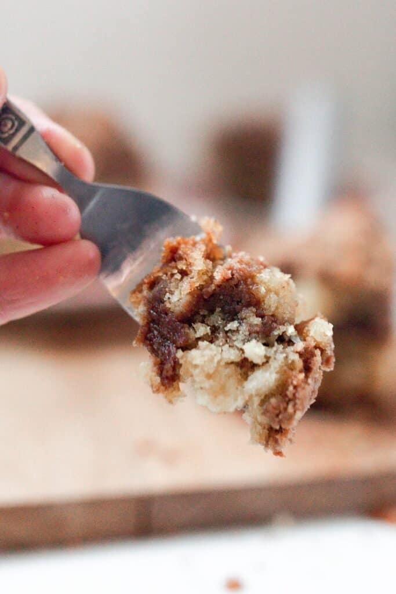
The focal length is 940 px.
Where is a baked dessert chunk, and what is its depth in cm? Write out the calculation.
Position in the image: (230, 336)
Opposite edges: (163, 254), (303, 413)
Span in the image = sqrt((303 - 163)**2 + (413 - 254)**2) = 212 px
Actual span ~ 4.6 cm
Depth = focal length * actual span / span in the image = 940 * 4.6 / 212 = 20.4 cm
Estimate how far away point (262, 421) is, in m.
0.20
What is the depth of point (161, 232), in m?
0.23
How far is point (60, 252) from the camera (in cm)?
23.2
